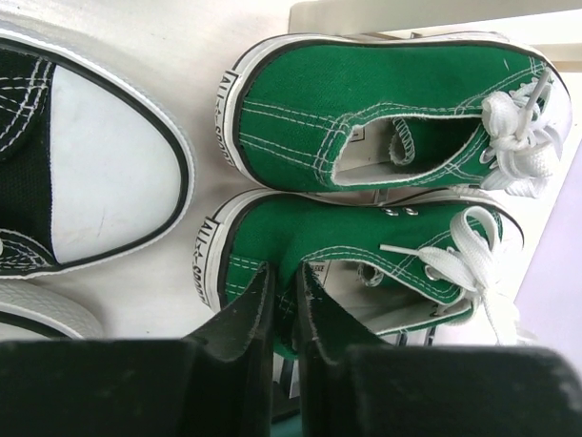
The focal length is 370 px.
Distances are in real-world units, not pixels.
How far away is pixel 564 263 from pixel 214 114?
18.54 inches

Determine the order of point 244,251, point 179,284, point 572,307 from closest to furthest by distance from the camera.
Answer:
point 244,251 → point 179,284 → point 572,307

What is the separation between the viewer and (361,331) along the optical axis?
84 millimetres

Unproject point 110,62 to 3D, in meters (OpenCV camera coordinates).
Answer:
(-0.077, -0.066, 0.158)

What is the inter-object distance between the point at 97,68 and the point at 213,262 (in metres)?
0.084

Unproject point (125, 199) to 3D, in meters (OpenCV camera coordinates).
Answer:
(-0.062, -0.007, 0.140)

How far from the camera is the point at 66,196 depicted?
4.98 inches

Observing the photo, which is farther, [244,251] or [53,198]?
[244,251]

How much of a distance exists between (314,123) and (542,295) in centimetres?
48.2

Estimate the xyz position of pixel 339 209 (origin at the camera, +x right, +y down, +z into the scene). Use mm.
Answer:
(22, -4, 168)

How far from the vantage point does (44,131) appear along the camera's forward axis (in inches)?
4.70

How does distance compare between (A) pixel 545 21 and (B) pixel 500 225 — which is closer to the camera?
(B) pixel 500 225

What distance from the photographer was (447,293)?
0.560 feet

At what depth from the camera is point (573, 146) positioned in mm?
432

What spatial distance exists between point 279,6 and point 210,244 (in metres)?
0.126

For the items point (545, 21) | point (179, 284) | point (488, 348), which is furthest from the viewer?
point (545, 21)

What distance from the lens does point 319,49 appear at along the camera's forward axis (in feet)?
0.465

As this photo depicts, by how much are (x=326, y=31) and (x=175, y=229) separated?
0.124 meters

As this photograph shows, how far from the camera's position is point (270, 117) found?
13.6 cm

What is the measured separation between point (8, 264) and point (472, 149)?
0.584 ft

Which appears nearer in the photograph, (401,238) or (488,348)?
(488,348)

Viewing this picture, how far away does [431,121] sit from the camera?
0.543 ft

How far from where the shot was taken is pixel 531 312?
48.0 cm
